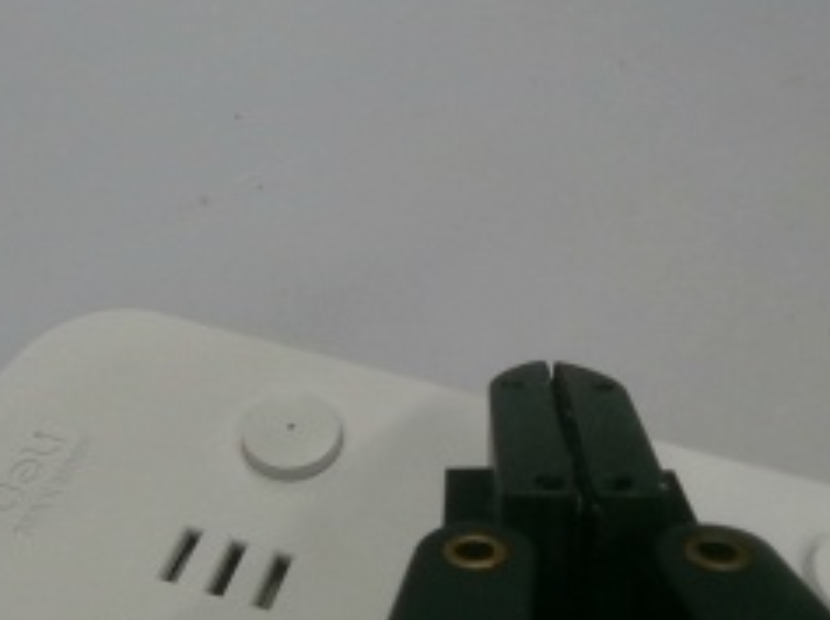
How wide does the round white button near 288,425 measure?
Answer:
0.5 inches
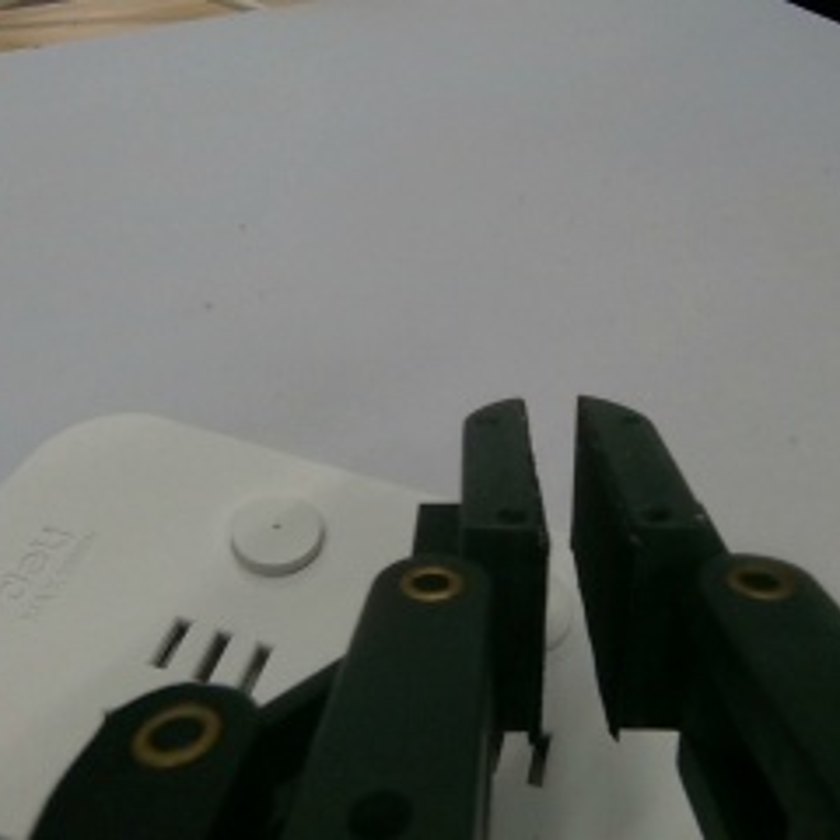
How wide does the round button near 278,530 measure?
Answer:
0.6 inches
